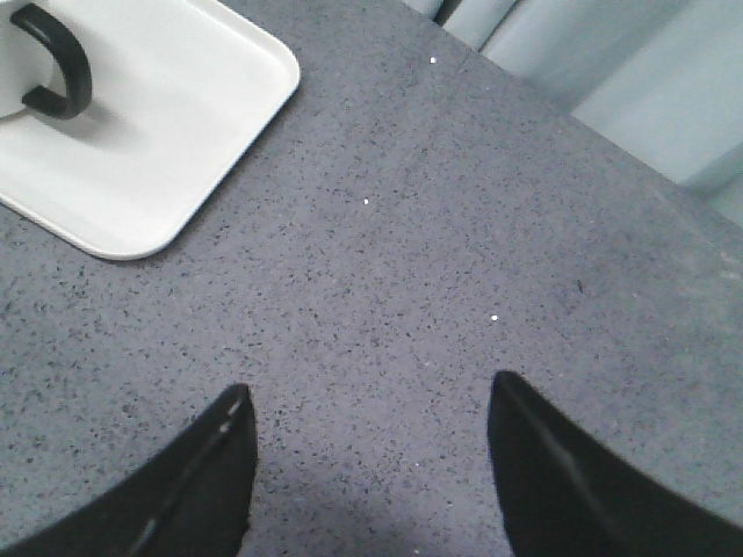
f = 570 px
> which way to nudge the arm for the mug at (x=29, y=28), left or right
Left.
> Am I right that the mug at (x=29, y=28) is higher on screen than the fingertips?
Yes.
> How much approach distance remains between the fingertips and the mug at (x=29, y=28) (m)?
Looks like 0.210 m.
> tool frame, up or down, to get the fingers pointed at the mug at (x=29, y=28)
It's up in the gripper's frame.
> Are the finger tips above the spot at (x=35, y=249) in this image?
No.
